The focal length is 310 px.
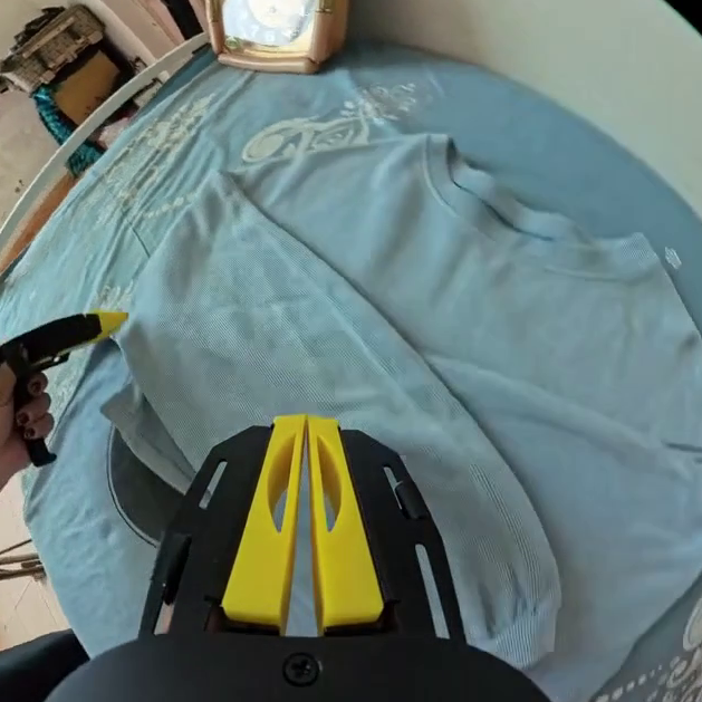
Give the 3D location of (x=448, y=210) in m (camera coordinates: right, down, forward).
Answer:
(0.102, -0.149, 0.314)

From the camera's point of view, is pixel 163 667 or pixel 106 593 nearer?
pixel 163 667

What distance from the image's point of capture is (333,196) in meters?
0.355

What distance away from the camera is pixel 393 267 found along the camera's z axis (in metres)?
0.306

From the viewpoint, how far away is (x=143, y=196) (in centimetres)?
46.2

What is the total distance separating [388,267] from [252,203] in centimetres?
20.4

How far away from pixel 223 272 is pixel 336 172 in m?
0.185

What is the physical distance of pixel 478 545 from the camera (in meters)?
0.192

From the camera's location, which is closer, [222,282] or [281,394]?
[281,394]

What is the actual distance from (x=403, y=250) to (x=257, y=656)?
0.322 meters

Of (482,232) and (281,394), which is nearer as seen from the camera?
(281,394)

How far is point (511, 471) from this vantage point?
207mm

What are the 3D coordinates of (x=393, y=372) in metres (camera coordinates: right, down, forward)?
(0.034, 0.016, 0.253)

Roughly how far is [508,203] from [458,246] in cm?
8.6

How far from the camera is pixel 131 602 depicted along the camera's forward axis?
0.223 m

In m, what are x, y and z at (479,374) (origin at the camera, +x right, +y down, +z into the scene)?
(0.108, 0.016, 0.256)

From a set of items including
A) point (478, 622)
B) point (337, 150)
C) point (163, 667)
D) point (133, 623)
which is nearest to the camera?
point (163, 667)

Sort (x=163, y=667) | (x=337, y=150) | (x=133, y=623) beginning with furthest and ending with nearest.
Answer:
1. (x=337, y=150)
2. (x=133, y=623)
3. (x=163, y=667)

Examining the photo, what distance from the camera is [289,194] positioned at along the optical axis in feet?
1.221

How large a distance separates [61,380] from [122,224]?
28.9 cm

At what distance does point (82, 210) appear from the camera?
528mm

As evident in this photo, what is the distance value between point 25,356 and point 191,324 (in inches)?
6.81

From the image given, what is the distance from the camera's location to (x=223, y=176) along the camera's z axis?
0.382 m
